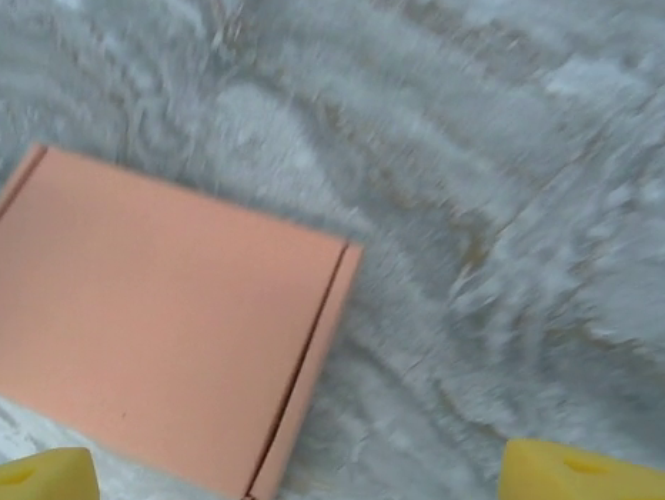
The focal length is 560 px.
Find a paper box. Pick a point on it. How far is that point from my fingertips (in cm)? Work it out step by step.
Where the fingertips would meet: pixel (297, 470), depth ~ 9.3 cm
Paper box: pixel (140, 316), depth ~ 21.0 cm
Forward = object depth - fingertip depth = 21.0 - 9.3 = 11.7 cm
Right of the fingertips ~ -5.8 cm
Down from the fingertips ~ -1.4 cm
Distance = sqrt(forward**2 + right**2 + down**2) = sqrt(11.7**2 + (-5.8)**2 + (-1.4)**2) = 13.1 cm
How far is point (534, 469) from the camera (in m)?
0.082
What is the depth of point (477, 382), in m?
0.234
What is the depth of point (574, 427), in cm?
22.4
